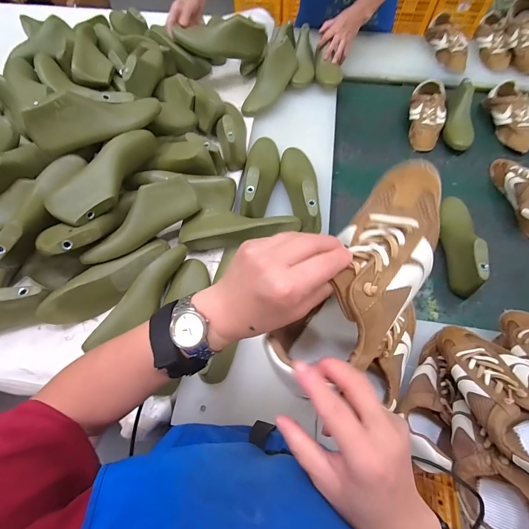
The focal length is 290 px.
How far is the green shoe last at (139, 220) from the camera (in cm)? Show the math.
Edge pixels: (79, 259), (193, 189)
Physical size parallel to the image plane ~ 26.6 cm
Size in pixels = sqrt((193 - 79)**2 + (259 - 189)**2) = 134 px
Depth = focal length * physical size / size in pixels = 290 * 26.6 / 134 = 57.6 cm
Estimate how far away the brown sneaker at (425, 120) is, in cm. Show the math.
Edge pixels: (428, 80), (428, 152)
Physical size parallel to the image plane ~ 21.5 cm
Size in pixels = 152 - 80 = 72 px
Depth = focal length * physical size / size in pixels = 290 * 21.5 / 72 = 86.6 cm
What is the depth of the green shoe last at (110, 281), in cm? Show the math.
Edge pixels: (41, 322), (167, 242)
Physical size parallel to the image plane ~ 29.0 cm
Size in pixels = sqrt((167 - 41)**2 + (322 - 242)**2) = 149 px
Depth = focal length * physical size / size in pixels = 290 * 29.0 / 149 = 56.4 cm
